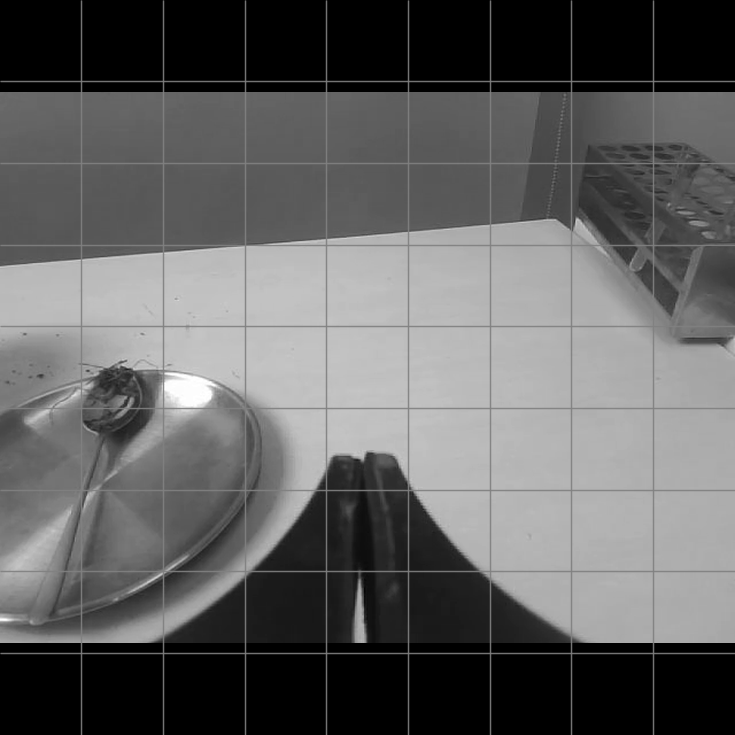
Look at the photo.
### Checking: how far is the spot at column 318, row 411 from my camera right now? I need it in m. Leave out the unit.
0.422

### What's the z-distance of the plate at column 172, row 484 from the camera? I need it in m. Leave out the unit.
0.360

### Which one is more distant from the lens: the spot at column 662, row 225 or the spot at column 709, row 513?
spot at column 662, row 225

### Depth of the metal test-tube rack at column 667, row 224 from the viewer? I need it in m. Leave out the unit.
0.493

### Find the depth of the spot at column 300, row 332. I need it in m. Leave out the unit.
0.514

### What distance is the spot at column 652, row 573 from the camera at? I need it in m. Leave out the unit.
0.307

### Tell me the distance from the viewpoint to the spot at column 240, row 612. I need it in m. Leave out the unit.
0.064

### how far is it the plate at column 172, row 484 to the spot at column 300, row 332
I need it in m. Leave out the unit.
0.193

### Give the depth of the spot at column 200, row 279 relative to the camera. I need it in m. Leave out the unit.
0.604

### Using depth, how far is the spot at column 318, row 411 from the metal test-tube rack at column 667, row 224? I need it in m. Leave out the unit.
0.341

